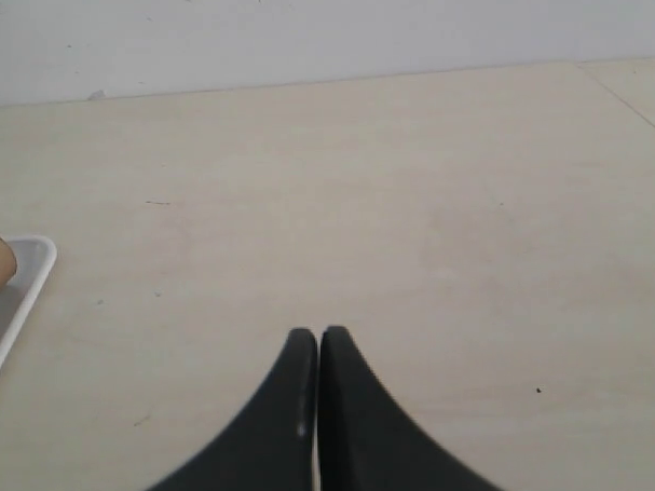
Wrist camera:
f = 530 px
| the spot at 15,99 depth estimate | 64 cm. |
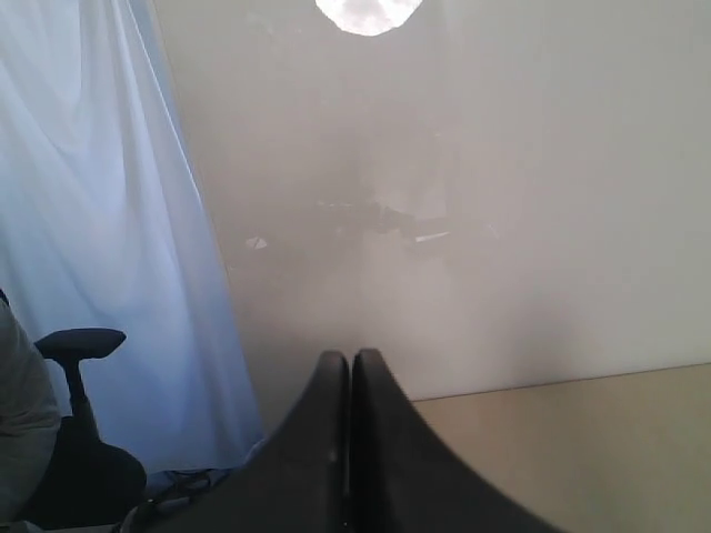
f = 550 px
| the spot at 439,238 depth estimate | 80 cm. |
